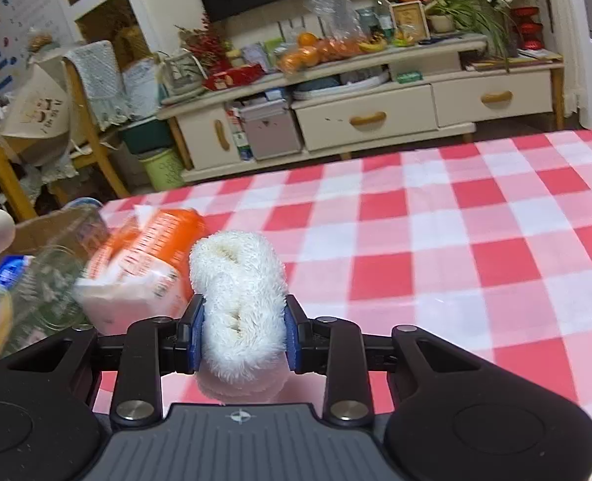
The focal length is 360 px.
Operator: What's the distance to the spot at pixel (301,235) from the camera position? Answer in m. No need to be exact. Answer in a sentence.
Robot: In camera coordinates, the spot at pixel (301,235) has a depth of 0.36 metres.
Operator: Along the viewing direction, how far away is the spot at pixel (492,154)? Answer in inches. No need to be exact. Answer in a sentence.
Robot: The range from the camera to the spot at pixel (492,154) is 15 inches.
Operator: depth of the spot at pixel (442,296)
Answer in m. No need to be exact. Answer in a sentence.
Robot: The range from the camera to the spot at pixel (442,296) is 0.25 metres.
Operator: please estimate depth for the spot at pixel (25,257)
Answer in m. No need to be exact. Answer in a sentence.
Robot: The range from the camera to the spot at pixel (25,257) is 0.26 metres.
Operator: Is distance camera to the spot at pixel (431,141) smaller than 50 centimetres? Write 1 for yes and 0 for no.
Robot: 0
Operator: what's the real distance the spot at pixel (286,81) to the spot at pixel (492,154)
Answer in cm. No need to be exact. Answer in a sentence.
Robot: The spot at pixel (286,81) and the spot at pixel (492,154) sit about 101 centimetres from each other.
